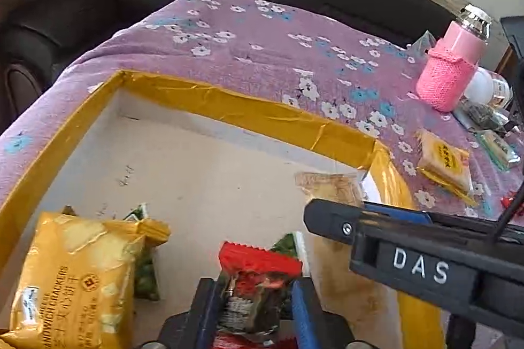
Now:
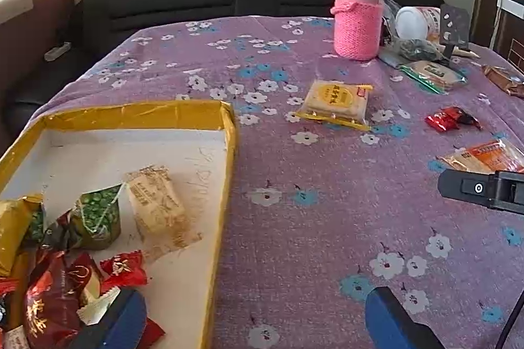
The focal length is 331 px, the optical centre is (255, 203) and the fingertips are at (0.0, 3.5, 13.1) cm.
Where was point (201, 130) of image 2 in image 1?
[339, 162]
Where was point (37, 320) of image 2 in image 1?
out of view
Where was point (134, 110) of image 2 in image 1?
[266, 110]
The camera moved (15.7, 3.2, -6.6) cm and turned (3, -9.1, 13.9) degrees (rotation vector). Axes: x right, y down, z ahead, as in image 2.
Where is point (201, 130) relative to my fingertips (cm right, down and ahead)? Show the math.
Same point in image 1: (339, 162)
Lens distortion: small
Corrected for the turn = (339, 162) rotated by (-3, 9.1, -13.9) degrees = (385, 151)
Parallax in x = 385 - 201 = 184 px
Pixels from centre = 385 - 255 = 130 px
Depth = (focal length · move right - pixels from centre · move ahead) / parallax = (331 · 15.7 - 130 · (-6.6)) / 184 = (5196.7 - (-858)) / 184 = 6054.7 / 184 = 32.9 cm
Right of the camera ≈ -5.6 cm
Down from the camera ≈ -7.4 cm
From the fingertips = (right, down, depth) - fingertips = (-5.6, -7.4, 32.9) - (0.0, 3.5, 13.1) = (-5.6, -10.9, 19.8) cm
Between the fingers? no
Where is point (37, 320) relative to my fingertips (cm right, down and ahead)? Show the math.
Same point in image 1: out of view, so can't triangulate
Depth ≈ 15.2 cm
Right of the camera ≈ -12.7 cm
Down from the camera ≈ 6.8 cm
From the fingertips = (right, down, depth) - fingertips = (-12.7, 6.8, 15.2) - (0.0, 3.5, 13.1) = (-12.7, 3.3, 2.1) cm
Between the fingers? no
